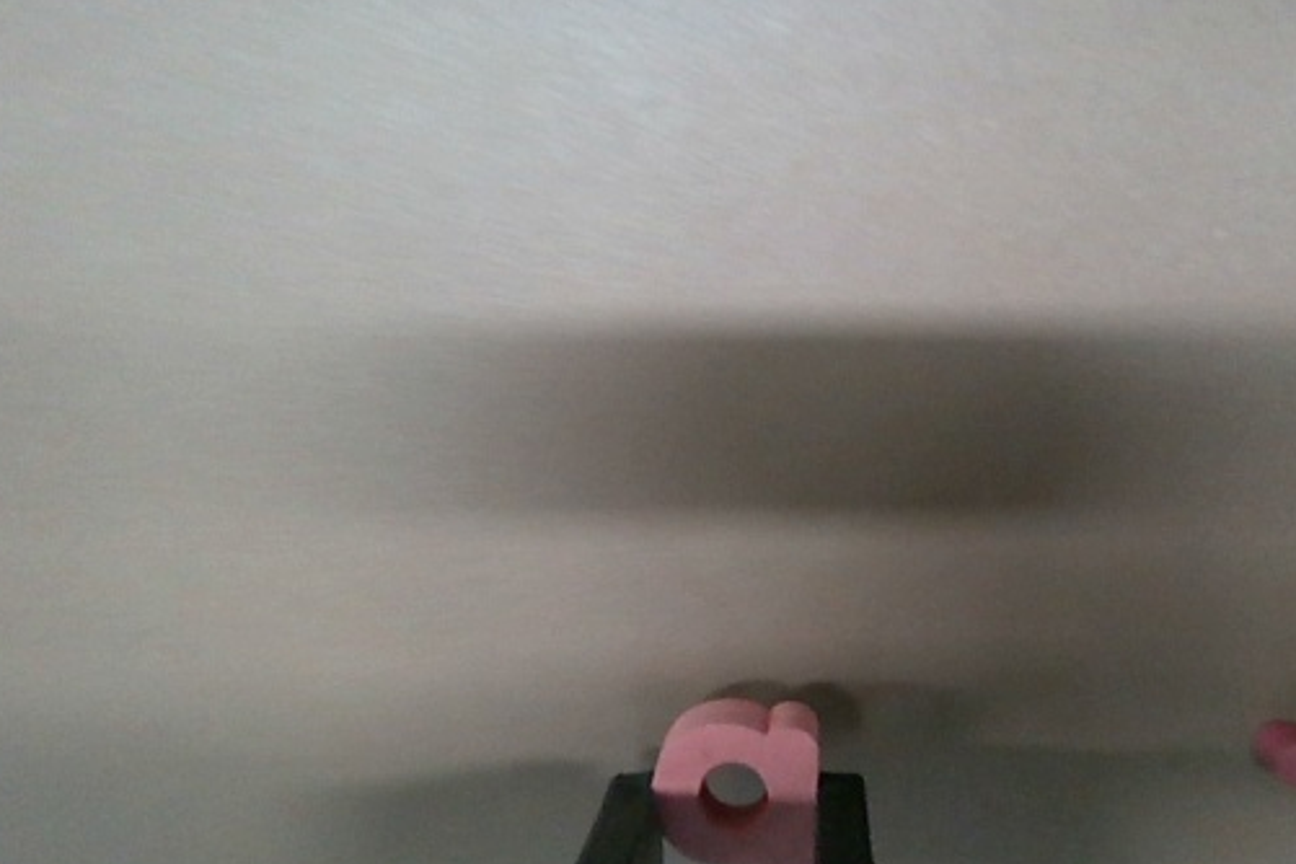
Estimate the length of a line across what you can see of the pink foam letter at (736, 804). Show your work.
True size: about 2.3 cm
Endpoints: (657, 801), (814, 808)
Size in pixels = sqrt((814 - 657)^2 + (808 - 801)^2) = 157 px
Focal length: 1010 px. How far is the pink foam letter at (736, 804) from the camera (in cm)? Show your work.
Distance from the camera = focal length * true size / size in pixels = 1010 * 2.3 / 157 = 14.8 cm
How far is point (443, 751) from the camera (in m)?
0.17
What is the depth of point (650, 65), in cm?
14.3
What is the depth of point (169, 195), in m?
0.14
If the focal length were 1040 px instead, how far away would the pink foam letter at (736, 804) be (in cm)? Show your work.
Distance from the camera = focal length * true size / size in pixels = 1040 * 2.3 / 157 = 15.2 cm
